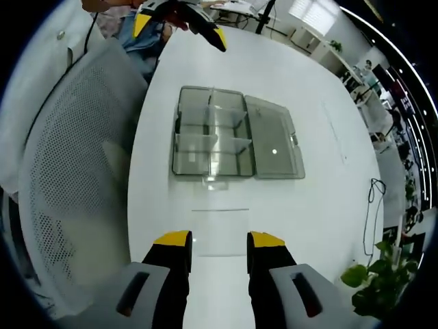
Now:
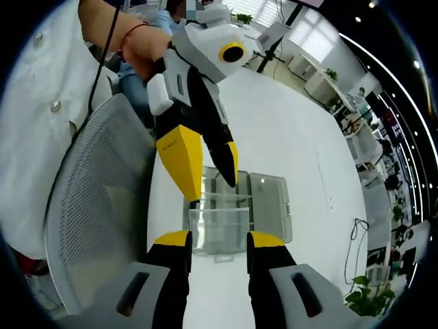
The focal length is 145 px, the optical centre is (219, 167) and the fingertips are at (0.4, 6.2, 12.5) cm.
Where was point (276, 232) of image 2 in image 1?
[284, 165]
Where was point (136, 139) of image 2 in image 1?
[127, 77]
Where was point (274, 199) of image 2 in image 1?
[276, 127]
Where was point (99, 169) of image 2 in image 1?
[88, 99]
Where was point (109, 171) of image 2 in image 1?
[97, 103]
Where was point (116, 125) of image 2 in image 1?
[107, 61]
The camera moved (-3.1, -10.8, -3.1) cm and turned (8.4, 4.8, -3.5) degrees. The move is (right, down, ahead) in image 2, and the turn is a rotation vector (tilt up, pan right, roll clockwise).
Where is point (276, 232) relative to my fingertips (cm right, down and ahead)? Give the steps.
Same point in image 1: (284, 165)
Lens distortion: too large to triangulate
Depth ~ 28.7 cm
Right of the camera ~ 13.0 cm
Down from the camera ~ 14.7 cm
Offset = (right, down, depth) - fingertips = (13.0, 14.7, 28.7) - (0.4, 6.2, 12.5) = (12.6, 8.5, 16.2) cm
Is that point where the fingertips would close? no
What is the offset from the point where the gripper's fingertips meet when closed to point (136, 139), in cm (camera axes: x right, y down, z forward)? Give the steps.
Same point in image 1: (127, 77)
Lens distortion: too large to triangulate
Depth ~ 24.5 cm
Right of the camera ~ -16.1 cm
Down from the camera ~ -5.5 cm
Offset = (right, down, depth) - fingertips = (-16.1, -5.5, 24.5) - (0.4, 6.2, 12.5) = (-16.5, -11.7, 12.0) cm
Is that point where the fingertips would close? no
